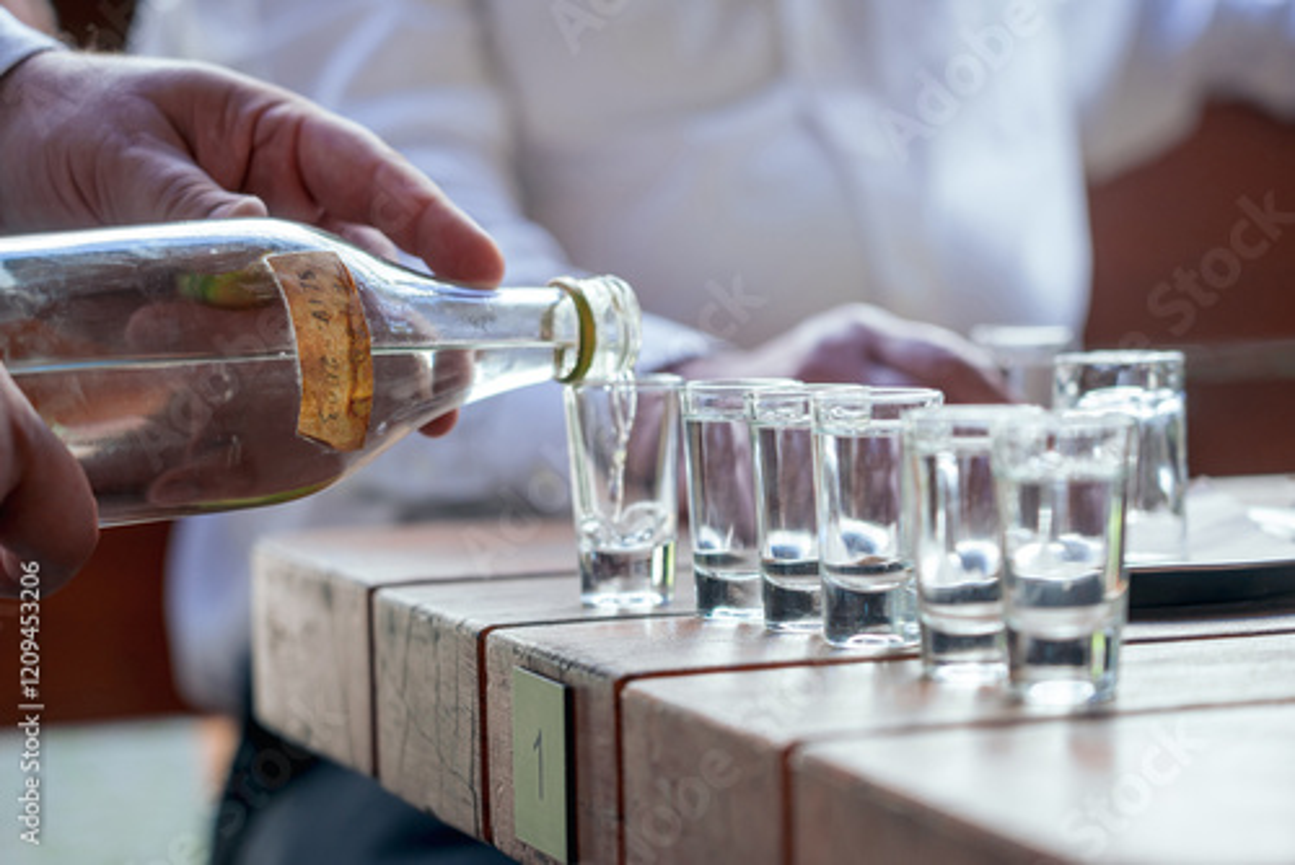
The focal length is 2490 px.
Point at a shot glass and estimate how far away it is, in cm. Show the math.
Pixel: (1063, 552)
Edge pixels: (1063, 705), (1068, 413)
Size in pixels = √((1068 − 1063)² + (705 − 413)²) = 292 px
True size ≈ 7.5 cm
Depth = focal length × true size ÷ size in pixels = 2490 × 7.5 ÷ 292 = 64.0 cm
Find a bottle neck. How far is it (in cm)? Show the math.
Pixel: (508, 319)
Edge pixels: (366, 304), (638, 332)
Size in pixels = √((638 − 366)² + (332 − 304)²) = 273 px
True size ≈ 9.1 cm
Depth = focal length × true size ÷ size in pixels = 2490 × 9.1 ÷ 273 = 83.0 cm
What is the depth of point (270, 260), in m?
0.779
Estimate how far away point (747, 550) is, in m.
0.765
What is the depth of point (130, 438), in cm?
78.1
